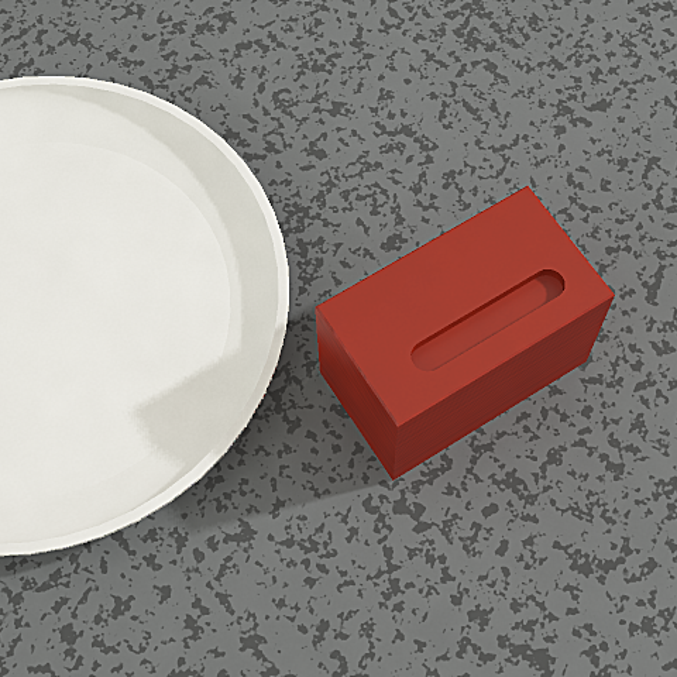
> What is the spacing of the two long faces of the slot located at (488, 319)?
0.008 m.
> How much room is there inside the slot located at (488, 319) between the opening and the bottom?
0.003 m.
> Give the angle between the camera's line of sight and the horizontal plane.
66 degrees.
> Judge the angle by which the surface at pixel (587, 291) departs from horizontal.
0 degrees.
